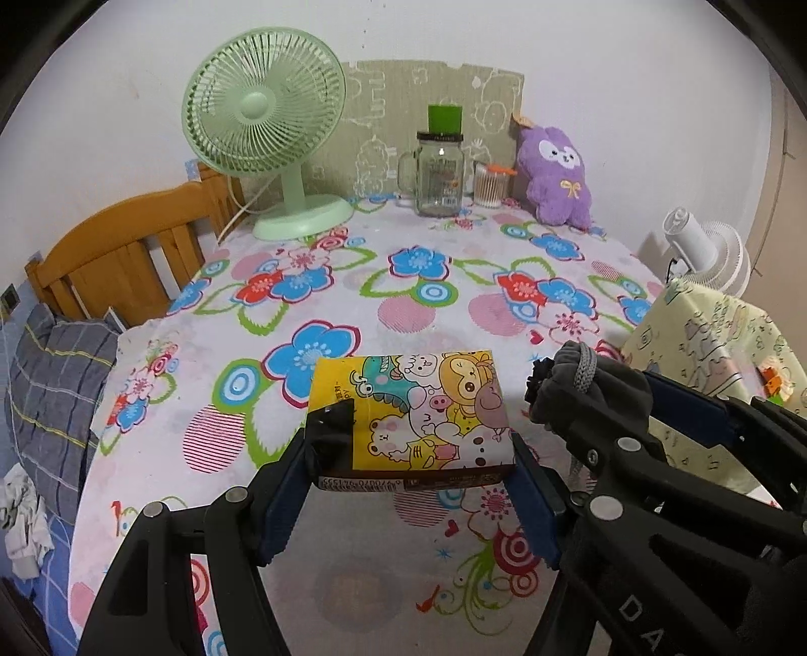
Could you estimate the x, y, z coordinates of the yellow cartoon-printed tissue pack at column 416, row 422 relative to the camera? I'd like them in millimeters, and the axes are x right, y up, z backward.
(3, -24, -106)
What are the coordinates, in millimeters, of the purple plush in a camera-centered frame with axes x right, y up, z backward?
(263, 276, -438)
